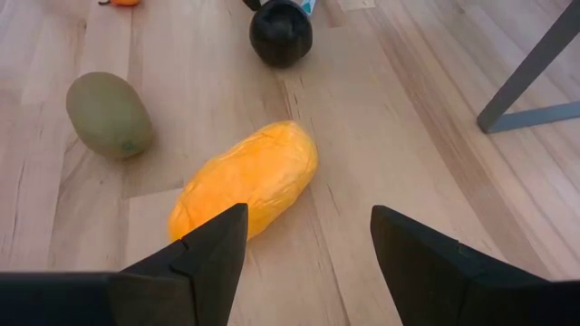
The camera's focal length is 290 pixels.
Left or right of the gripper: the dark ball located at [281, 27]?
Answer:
left
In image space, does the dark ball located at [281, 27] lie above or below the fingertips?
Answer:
above
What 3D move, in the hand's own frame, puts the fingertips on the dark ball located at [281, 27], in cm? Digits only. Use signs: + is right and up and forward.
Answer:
(-1.7, 7.8, 17.9)
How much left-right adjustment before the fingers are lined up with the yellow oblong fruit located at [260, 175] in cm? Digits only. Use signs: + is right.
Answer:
-2.7
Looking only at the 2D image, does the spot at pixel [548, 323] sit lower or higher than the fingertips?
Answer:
lower
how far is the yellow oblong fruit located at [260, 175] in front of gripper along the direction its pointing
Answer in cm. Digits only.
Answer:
6.4
